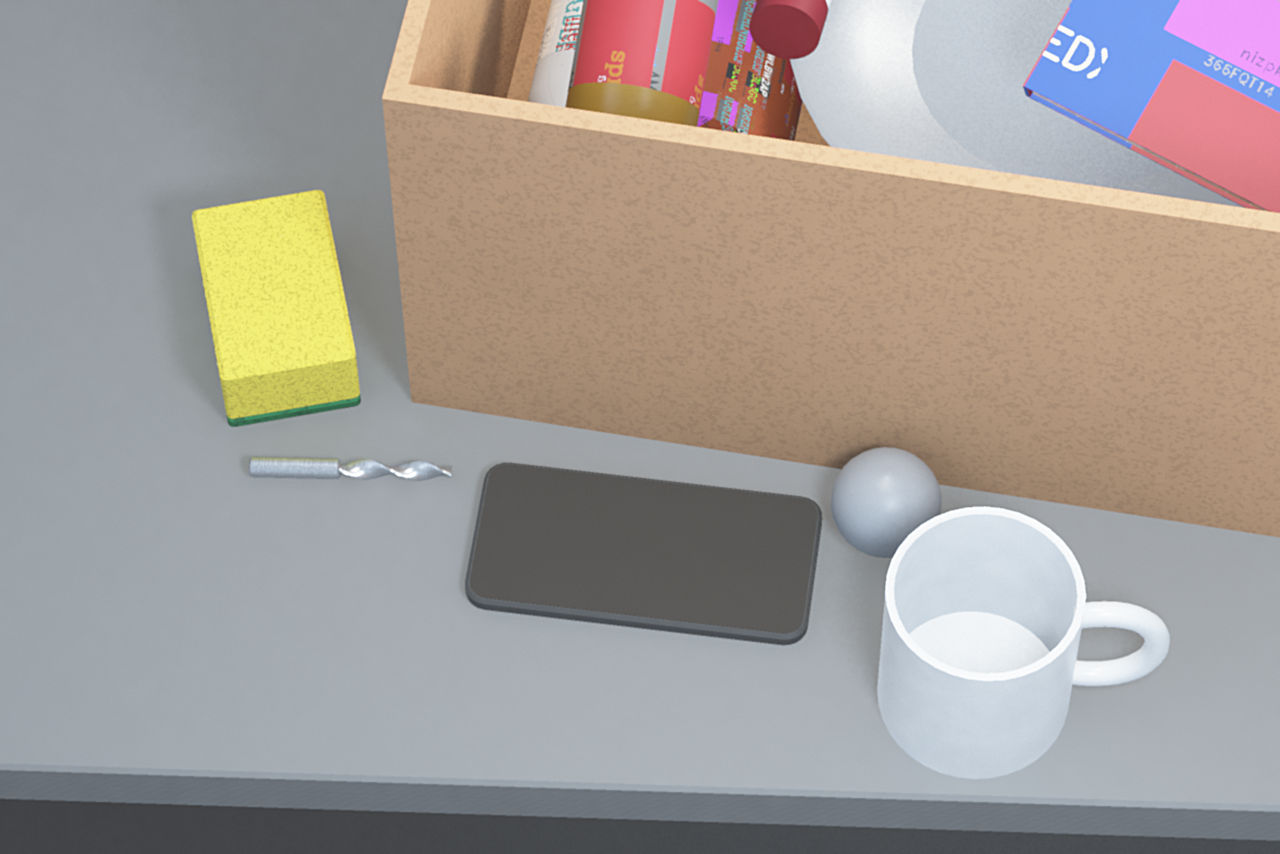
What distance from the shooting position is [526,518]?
1.81m

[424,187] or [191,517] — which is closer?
[424,187]

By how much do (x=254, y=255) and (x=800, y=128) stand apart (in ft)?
0.84

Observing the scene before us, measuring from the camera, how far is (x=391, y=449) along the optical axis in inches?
72.49

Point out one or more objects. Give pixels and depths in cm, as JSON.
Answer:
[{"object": "sponge", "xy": [276, 308], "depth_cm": 183.1}, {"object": "phone", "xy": [644, 553], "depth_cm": 180.4}]

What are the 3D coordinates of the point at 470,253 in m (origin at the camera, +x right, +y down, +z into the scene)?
(-0.069, -0.070, 1.747)

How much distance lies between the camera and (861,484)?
1.78 metres

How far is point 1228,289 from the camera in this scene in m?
1.67

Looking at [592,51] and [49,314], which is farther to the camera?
[49,314]

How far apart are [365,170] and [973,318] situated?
1.086 ft

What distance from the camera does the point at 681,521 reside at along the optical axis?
1.81m

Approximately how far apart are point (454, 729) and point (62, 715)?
0.16 meters

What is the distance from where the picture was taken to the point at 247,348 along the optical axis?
1.82 meters

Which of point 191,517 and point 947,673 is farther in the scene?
point 191,517

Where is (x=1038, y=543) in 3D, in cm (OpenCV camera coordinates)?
(16.0, 4.7, 172.9)

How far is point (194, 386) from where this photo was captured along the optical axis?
1.86 meters

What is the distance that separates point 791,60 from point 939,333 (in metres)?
0.17

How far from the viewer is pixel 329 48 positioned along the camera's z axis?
195.4 cm
